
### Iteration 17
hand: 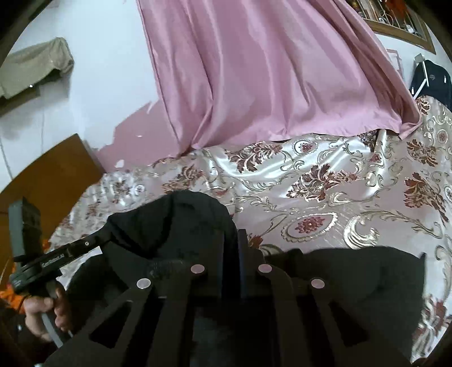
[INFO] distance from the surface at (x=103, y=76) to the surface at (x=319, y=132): 122 centimeters
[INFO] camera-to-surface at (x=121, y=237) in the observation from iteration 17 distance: 18 centimeters
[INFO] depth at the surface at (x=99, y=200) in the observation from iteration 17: 79 centimeters

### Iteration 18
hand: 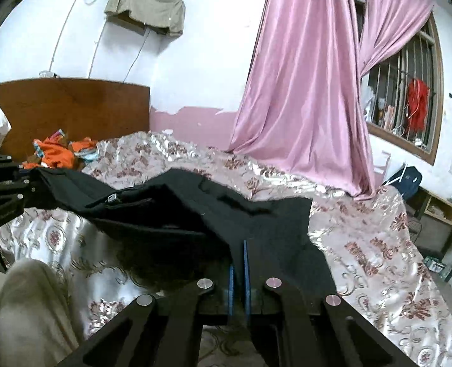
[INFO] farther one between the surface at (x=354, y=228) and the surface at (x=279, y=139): the surface at (x=279, y=139)
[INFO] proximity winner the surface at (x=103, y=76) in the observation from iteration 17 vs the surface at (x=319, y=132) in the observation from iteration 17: the surface at (x=319, y=132) in the observation from iteration 17

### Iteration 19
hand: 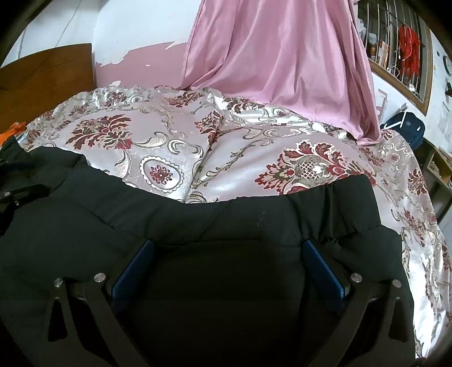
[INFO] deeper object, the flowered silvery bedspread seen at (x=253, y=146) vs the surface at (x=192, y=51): the surface at (x=192, y=51)
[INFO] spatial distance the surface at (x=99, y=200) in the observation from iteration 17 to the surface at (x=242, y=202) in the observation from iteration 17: 86 centimeters
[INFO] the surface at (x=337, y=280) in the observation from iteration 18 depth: 32 centimeters
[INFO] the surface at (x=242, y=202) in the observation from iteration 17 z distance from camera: 39 centimeters
